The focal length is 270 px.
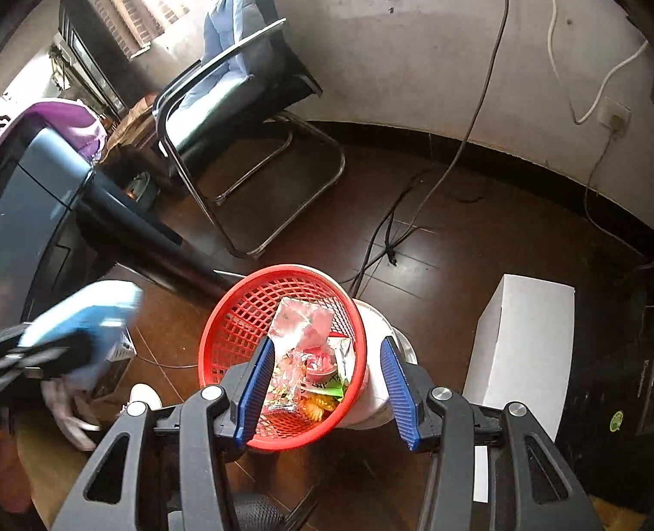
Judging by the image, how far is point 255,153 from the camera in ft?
4.064

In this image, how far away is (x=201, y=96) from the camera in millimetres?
784

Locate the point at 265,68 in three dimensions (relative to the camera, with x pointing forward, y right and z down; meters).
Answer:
(0.516, -0.154, -0.496)

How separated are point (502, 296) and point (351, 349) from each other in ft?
0.792

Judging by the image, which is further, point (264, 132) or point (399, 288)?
point (264, 132)

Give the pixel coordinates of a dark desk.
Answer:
(39,198)

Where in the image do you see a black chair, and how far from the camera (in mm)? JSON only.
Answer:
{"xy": [241, 112], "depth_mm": 574}

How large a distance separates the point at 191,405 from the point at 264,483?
2.536ft

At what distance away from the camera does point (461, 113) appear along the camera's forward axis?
613 mm

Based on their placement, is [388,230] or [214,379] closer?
[214,379]

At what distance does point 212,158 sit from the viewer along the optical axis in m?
0.609

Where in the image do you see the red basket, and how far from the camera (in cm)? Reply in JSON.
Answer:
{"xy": [237, 327], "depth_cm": 34.3}

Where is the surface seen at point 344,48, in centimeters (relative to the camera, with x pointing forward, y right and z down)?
(61.6, 5.0, -67.7)

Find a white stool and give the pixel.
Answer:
[377,371]

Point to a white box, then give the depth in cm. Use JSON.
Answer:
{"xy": [521, 349], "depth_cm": 28.7}

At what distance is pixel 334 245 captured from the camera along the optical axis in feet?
2.722

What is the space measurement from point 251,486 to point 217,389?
2.643ft

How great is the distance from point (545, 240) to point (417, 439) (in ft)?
2.663

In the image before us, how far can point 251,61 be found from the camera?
479 mm

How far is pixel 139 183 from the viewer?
1.429 meters

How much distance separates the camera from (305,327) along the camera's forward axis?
1.146ft

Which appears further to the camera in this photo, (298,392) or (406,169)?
(406,169)

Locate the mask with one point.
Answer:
(82, 323)
